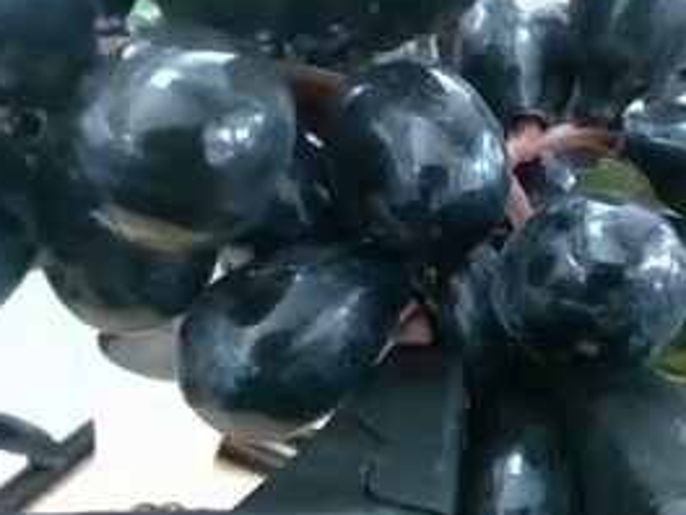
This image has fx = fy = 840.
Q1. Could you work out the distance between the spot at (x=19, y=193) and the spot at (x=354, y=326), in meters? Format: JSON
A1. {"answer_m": 0.04}

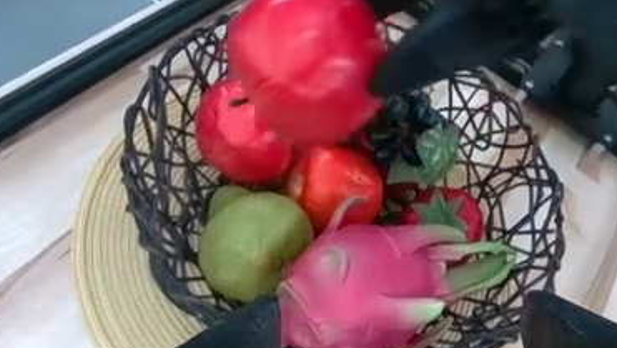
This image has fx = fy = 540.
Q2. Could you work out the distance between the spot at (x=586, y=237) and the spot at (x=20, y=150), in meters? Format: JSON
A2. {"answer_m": 0.52}

